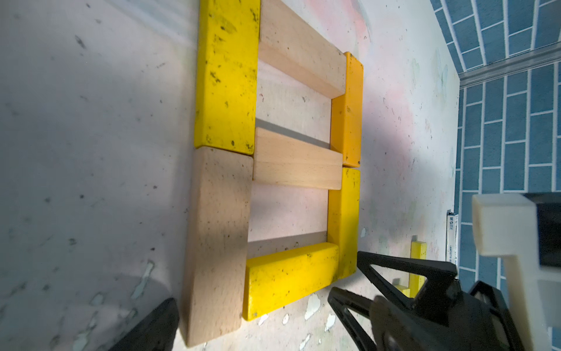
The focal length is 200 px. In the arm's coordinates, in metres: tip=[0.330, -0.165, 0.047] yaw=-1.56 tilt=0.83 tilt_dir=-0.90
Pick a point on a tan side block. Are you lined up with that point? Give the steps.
Tan side block: pixel (221, 182)
Spot straight below the gripper: (249, 283)
Gap right in the image ≈ -0.017 m
Gap up in the image ≈ 0.053 m
Image right, in the arm's axes = (cos(yaw), sin(yaw)) = (cos(-1.56), sin(-1.56)) = (0.011, -1.000)
Image up, in the arm's axes = (-sin(yaw), cos(yaw)) = (1.000, 0.011)
Move = gap right × image right + gap up × image up = -0.017 × (0.011, -1.000) + 0.053 × (1.000, 0.011) = (0.053, 0.018) m
Target = tip + move = (0.330, -0.165) + (0.053, 0.018) = (0.383, -0.147) m
Length of the move = √(0.053² + 0.018²) = 0.056 m
Lined up (within 0.02 m)? 0.056 ≥ 0.02, so no
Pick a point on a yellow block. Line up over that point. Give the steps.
Yellow block: pixel (289, 274)
Spot straight below the gripper: (249, 283)
Gap right in the image ≈ 0.031 m
Gap up in the image ≈ -0.004 m
Image right, in the arm's axes = (cos(yaw), sin(yaw)) = (cos(-1.56), sin(-1.56)) = (0.011, -1.000)
Image up, in the arm's axes = (-sin(yaw), cos(yaw)) = (1.000, 0.011)
Move = gap right × image right + gap up × image up = 0.031 × (0.011, -1.000) + (-0.004) × (1.000, 0.011) = (-0.004, -0.031) m
Target = tip + move = (0.330, -0.165) + (-0.004, -0.031) = (0.326, -0.196) m
Length of the move = √((-0.004)² + (-0.031)²) = 0.031 m
Lined up before the move (within 0.02 m)? 0.031 ≥ 0.02, so no
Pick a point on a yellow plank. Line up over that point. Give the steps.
Yellow plank: pixel (345, 105)
Spot straight below the gripper: (249, 283)
Gap right in the image ≈ 0.095 m
Gap up in the image ≈ 0.116 m
Image right, in the arm's axes = (cos(yaw), sin(yaw)) = (cos(-1.56), sin(-1.56)) = (0.011, -1.000)
Image up, in the arm's axes = (-sin(yaw), cos(yaw)) = (1.000, 0.011)
Move = gap right × image right + gap up × image up = 0.095 × (0.011, -1.000) + 0.116 × (1.000, 0.011) = (0.117, -0.094) m
Target = tip + move = (0.330, -0.165) + (0.117, -0.094) = (0.447, -0.259) m
Length of the move = √(0.117² + (-0.094)²) = 0.150 m
Lined up before the move (within 0.02 m)? 0.150 ≥ 0.02, so no
